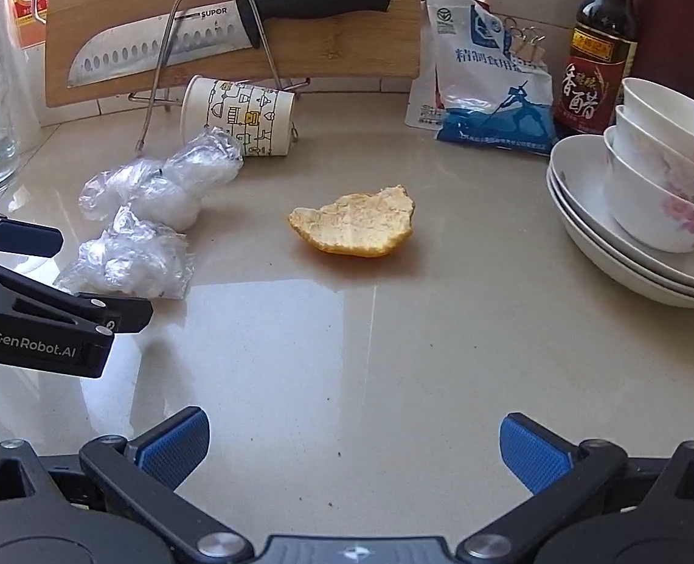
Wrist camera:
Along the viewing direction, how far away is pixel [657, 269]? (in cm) Approximately 21.7 centimetres.
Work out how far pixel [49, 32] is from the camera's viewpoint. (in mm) Around 312 millimetres.
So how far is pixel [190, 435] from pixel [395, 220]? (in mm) Best guess: 188 millimetres.
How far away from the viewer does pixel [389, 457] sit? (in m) Roughly 0.183 metres.
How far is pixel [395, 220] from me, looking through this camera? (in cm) It's 27.0 centimetres away.
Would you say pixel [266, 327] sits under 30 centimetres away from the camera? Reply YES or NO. YES
